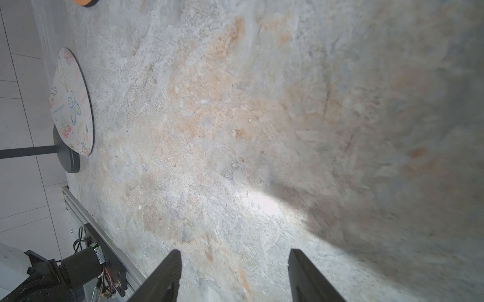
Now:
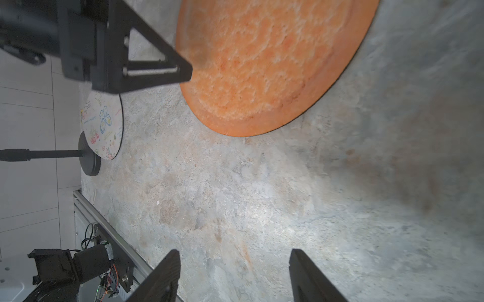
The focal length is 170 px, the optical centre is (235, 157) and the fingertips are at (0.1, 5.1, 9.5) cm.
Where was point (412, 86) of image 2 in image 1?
out of view
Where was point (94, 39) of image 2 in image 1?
out of view
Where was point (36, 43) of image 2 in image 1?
out of view
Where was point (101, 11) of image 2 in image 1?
out of view
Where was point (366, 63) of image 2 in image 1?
out of view
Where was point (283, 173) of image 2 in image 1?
[294, 183]
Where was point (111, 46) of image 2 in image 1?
out of view
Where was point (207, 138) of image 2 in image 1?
[186, 129]
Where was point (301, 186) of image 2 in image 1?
[322, 203]
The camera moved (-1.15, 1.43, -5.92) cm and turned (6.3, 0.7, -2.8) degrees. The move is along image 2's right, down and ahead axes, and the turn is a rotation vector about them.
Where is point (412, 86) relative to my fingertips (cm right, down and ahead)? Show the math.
Match in image 1: out of view, so can't triangulate
Depth by eye ≈ 11.2 cm
Right of the camera ≈ 11.7 cm
Down from the camera ≈ -4.4 cm
From the fingertips = (right, down, depth) − fingertips = (11.7, -4.4, 11.2) − (0.1, 5.1, 9.5) = (11.6, -9.5, 1.7) cm
Between the fingers? no
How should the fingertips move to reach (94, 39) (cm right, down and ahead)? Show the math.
Match in image 1: out of view, so can't triangulate
Depth by eye ≈ 13.9 cm
Right of the camera ≈ -11.6 cm
Down from the camera ≈ -9.0 cm
From the fingertips = (right, down, depth) − fingertips = (-11.6, -9.0, 13.9) − (0.1, 5.1, 9.5) = (-11.7, -14.1, 4.4) cm
Between the fingers? no
